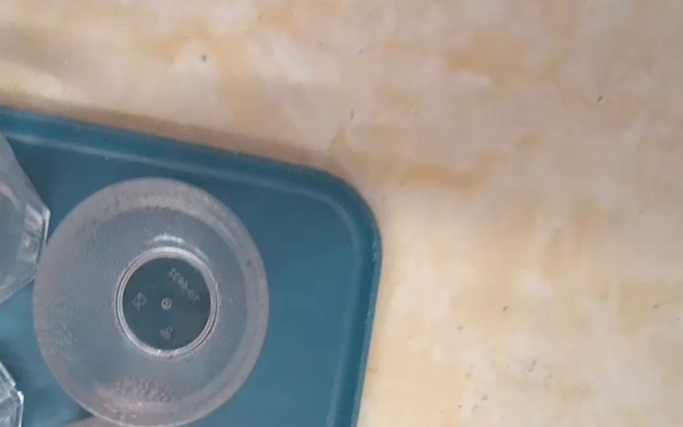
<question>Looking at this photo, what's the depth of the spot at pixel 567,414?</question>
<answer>28.8 cm</answer>
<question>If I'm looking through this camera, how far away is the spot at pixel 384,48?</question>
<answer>28.8 cm</answer>
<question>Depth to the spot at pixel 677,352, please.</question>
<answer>30.5 cm</answer>
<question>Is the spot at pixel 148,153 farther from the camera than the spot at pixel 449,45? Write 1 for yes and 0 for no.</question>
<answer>0</answer>
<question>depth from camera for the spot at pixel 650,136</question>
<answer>31.4 cm</answer>
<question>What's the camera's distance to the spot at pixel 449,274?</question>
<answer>28.2 cm</answer>
